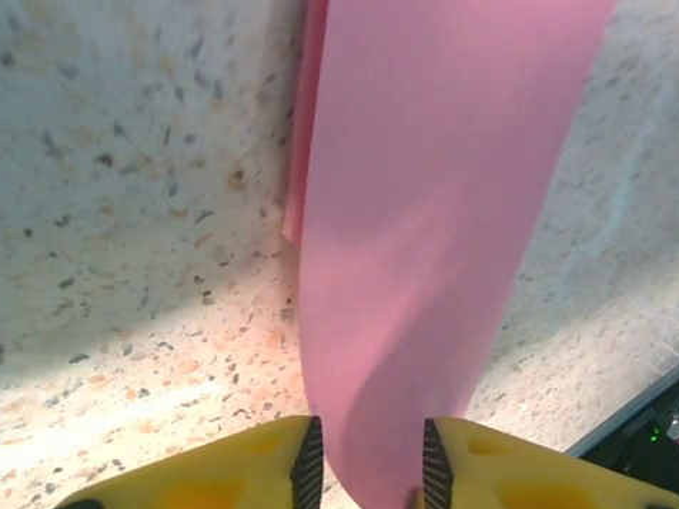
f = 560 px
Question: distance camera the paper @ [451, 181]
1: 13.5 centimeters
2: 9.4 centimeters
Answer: 1

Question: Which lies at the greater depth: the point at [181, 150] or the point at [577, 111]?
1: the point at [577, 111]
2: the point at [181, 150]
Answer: 1

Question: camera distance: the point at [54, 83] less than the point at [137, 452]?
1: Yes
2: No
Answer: 1

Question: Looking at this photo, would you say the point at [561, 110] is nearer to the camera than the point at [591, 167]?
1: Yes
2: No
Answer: 1

